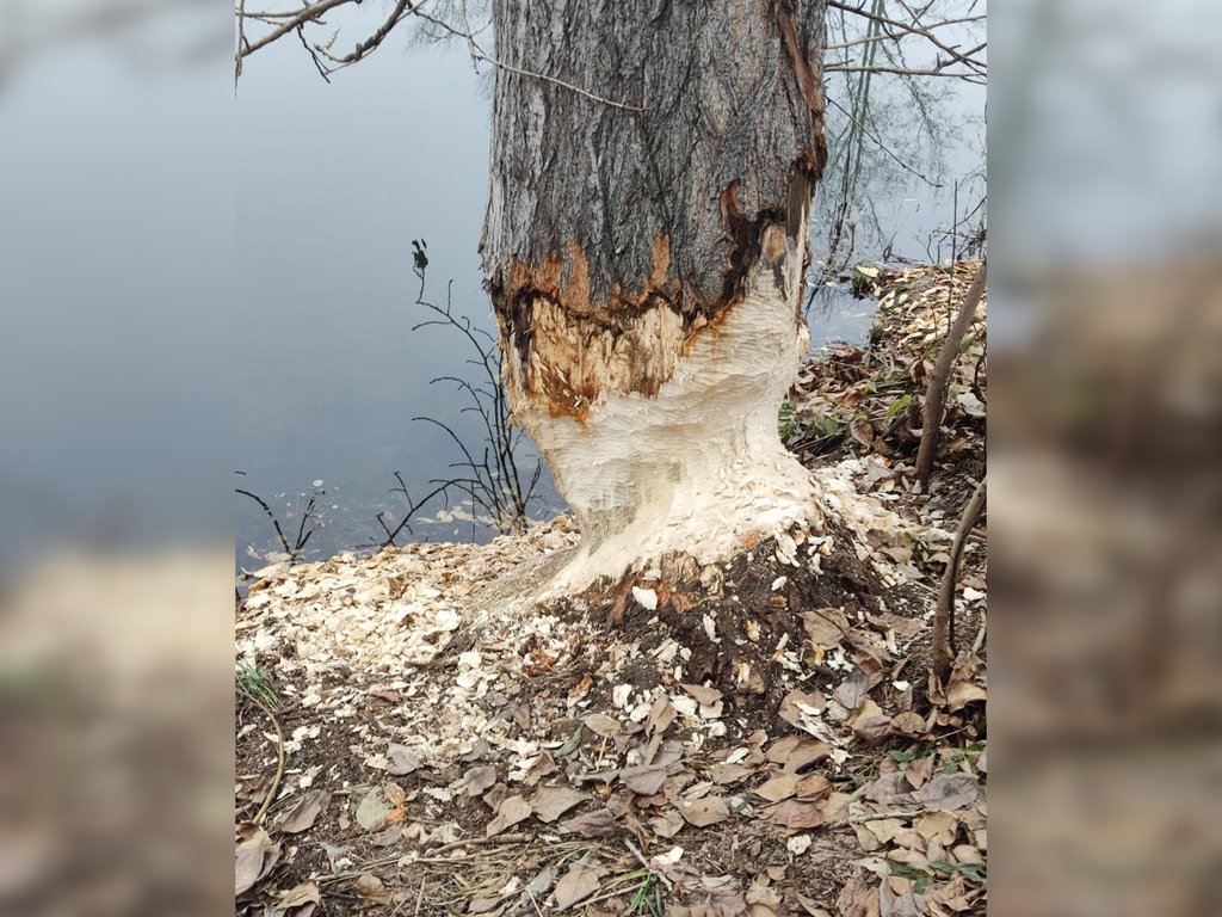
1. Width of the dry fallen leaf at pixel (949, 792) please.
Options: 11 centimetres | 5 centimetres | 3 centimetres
5 centimetres
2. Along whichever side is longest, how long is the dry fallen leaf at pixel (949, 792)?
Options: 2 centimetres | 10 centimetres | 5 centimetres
10 centimetres
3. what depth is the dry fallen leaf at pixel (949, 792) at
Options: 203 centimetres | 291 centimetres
203 centimetres
